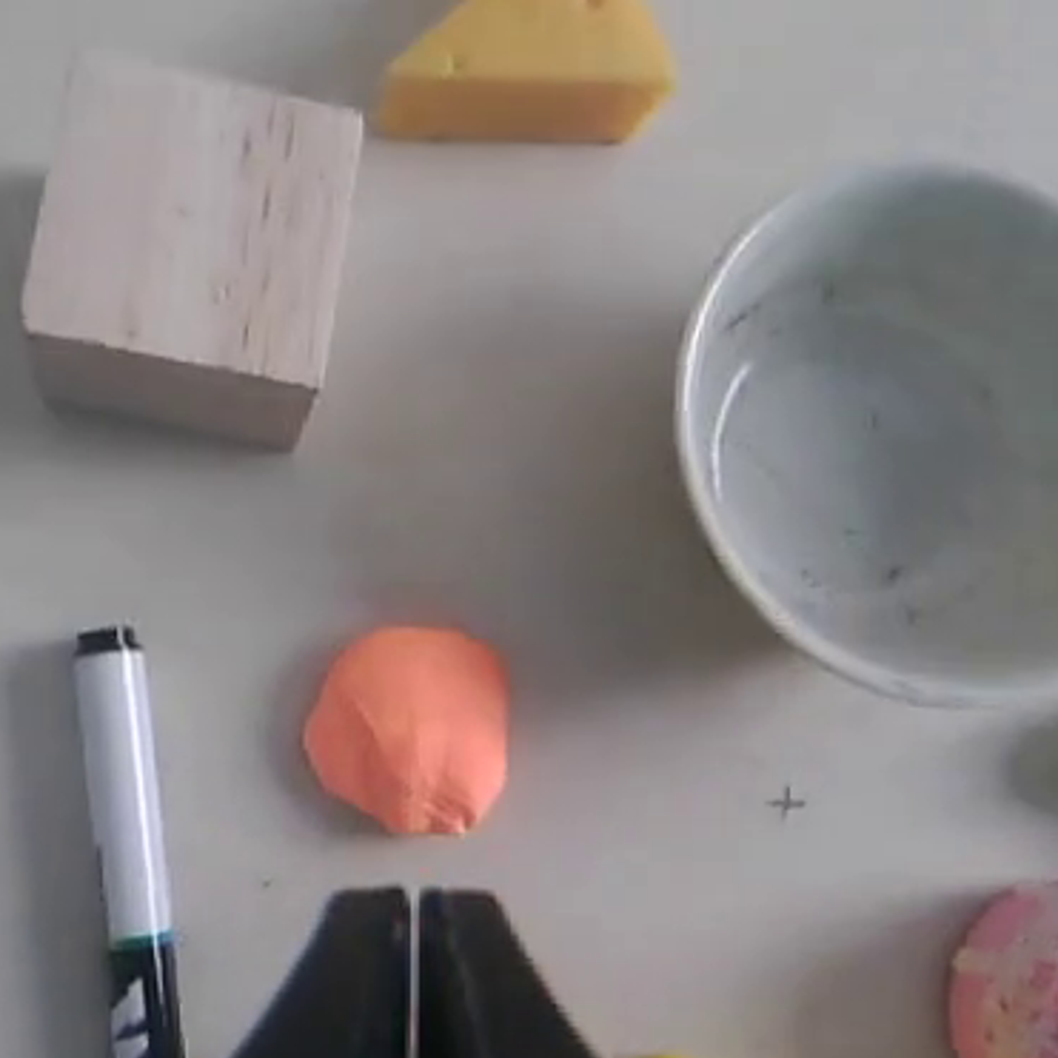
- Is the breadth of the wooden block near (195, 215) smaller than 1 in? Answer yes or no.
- No.
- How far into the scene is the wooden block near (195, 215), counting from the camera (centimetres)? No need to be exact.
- Approximately 29 cm.
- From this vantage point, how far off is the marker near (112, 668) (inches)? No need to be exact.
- Approximately 12 in.
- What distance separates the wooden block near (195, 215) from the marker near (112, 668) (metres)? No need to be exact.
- Approximately 0.10 m.
